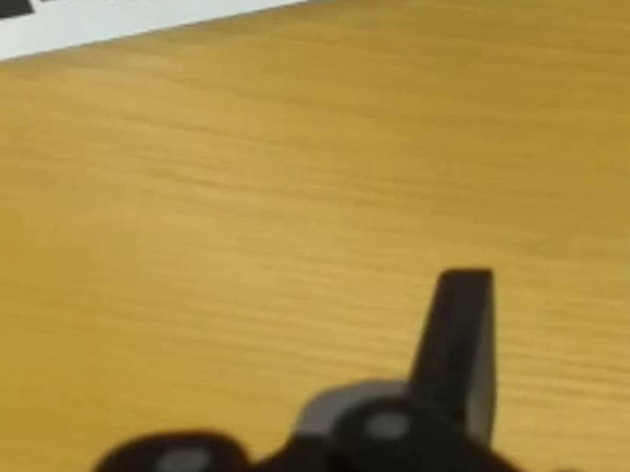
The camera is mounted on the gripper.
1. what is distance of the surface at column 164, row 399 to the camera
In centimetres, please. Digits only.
39.2
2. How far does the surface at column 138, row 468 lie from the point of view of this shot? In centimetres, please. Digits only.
11.4
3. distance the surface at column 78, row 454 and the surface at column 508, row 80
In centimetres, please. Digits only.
19.8
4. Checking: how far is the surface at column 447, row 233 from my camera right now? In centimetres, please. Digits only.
33.5
